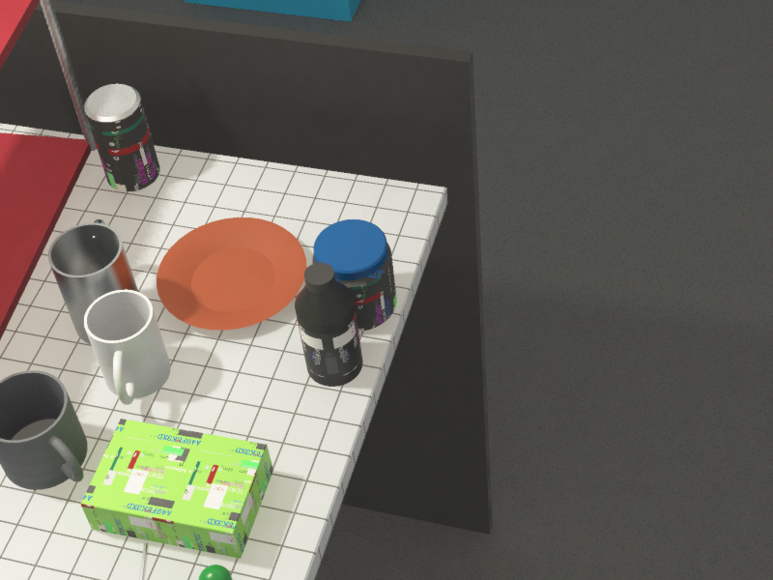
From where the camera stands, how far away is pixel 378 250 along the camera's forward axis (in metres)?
1.458

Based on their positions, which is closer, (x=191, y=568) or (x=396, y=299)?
(x=191, y=568)

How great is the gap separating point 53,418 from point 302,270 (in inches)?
12.45

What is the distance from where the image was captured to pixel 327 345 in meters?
1.418

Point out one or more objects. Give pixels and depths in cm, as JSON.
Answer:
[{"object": "mug", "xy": [30, 417], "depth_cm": 145.7}, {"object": "can", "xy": [122, 137], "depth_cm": 161.9}]

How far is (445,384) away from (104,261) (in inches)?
28.15

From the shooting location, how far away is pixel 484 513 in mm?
2354

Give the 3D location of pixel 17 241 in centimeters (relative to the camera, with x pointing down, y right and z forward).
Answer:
(-5.7, -43.3, 163.2)

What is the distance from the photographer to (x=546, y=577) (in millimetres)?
2337

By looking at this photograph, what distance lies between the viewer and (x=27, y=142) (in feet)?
5.726

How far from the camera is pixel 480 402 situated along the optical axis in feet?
6.939

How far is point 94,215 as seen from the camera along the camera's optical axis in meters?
1.669

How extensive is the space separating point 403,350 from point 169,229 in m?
0.537

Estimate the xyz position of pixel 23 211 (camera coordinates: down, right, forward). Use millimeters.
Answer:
(-94, -435, 1664)

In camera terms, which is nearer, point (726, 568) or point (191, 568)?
point (191, 568)

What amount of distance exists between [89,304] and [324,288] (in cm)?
27.4

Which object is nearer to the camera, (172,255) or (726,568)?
(172,255)

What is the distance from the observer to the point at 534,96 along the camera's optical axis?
3134mm
